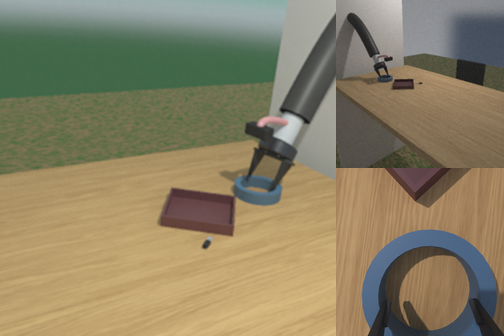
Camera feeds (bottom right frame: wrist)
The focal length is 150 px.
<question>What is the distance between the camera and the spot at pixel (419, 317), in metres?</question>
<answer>Roughly 0.137 metres</answer>
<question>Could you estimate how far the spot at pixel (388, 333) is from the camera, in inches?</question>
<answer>Roughly 4.4 inches</answer>
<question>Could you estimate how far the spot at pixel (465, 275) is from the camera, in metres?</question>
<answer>Roughly 0.137 metres</answer>
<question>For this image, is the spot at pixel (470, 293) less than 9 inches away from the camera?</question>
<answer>Yes</answer>
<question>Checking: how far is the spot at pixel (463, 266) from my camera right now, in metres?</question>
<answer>Roughly 0.133 metres</answer>
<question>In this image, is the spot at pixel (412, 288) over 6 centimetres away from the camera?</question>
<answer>Yes</answer>
